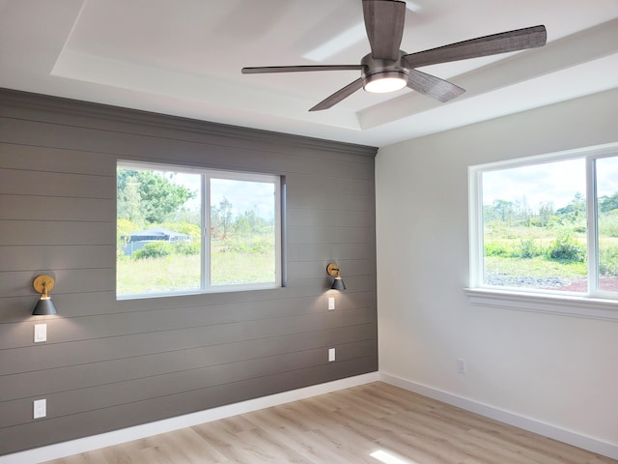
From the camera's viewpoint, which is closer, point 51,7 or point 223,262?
point 51,7

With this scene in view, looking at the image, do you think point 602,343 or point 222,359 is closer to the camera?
point 602,343

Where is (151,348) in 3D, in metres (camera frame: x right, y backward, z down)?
(-1.19, -3.44, 0.87)

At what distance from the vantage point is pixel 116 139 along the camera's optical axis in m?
3.34

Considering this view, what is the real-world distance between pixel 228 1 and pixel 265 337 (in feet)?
8.98

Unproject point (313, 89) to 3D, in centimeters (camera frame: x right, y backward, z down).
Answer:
(3, -342, -106)

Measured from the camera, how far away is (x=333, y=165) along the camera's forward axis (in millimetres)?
4559

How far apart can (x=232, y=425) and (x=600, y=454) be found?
2606mm

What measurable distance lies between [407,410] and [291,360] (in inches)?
43.4

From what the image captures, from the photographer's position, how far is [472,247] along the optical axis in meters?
3.96

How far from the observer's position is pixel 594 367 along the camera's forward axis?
10.2ft

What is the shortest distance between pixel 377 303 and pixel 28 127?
136 inches

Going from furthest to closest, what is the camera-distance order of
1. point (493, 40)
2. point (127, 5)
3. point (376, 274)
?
point (376, 274) > point (127, 5) > point (493, 40)

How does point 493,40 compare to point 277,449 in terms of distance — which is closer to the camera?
point 493,40

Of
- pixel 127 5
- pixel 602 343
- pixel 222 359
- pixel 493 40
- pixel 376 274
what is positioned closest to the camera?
pixel 493 40

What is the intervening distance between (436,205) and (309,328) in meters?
1.64

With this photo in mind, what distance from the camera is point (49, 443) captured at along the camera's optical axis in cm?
302

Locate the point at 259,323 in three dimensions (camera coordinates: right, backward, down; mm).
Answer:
(-434, -3994, 796)

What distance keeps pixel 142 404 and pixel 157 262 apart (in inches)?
41.7

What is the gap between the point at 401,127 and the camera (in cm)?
394

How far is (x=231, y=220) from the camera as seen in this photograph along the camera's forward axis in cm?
401

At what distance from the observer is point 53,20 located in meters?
2.04

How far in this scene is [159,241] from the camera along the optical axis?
362 cm
